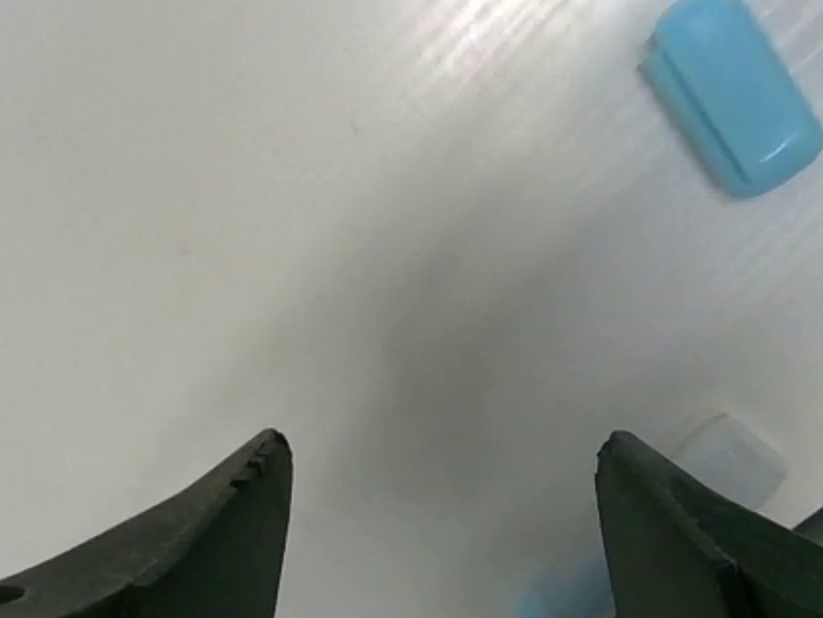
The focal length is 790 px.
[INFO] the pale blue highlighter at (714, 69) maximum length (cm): 4.3
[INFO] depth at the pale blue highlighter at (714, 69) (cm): 15.8
